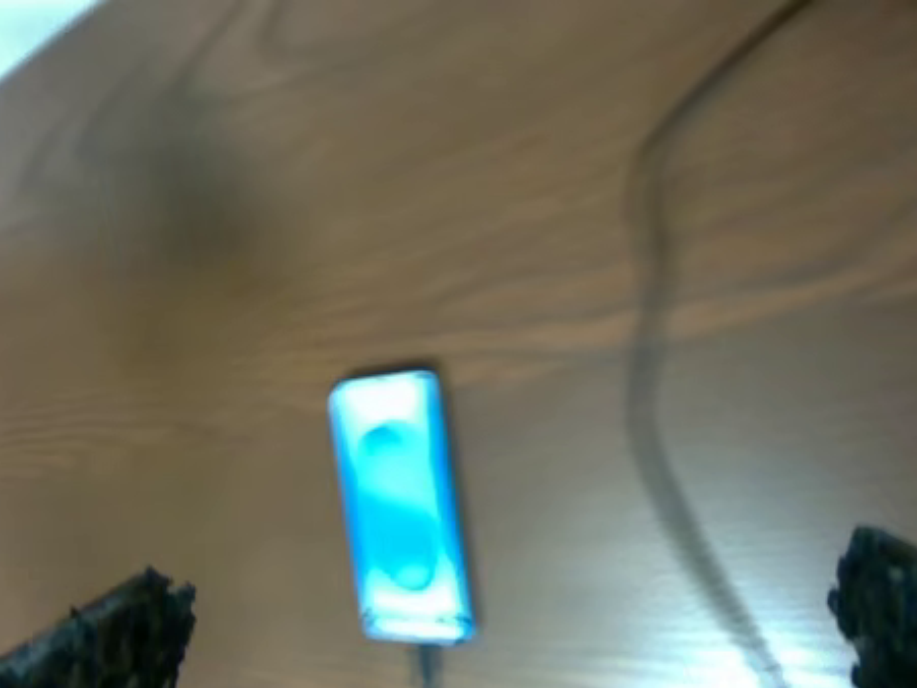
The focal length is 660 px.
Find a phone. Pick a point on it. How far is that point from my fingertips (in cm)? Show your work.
Where the fingertips would meet: at (480, 605), depth ≈ 9.5 cm
Phone: at (387, 406), depth ≈ 39.1 cm
Forward = object depth - fingertip depth = 39.1 - 9.5 = 29.6 cm
Right of the fingertips ≈ -5.6 cm
Down from the fingertips ≈ -1.0 cm
Distance = √(forward² + right² + down²) = √(29.6² + (-5.6)² + (-1.0)²) = 30.1 cm
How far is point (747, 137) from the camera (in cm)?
29.8
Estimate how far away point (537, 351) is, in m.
0.353
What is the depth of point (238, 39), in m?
0.439
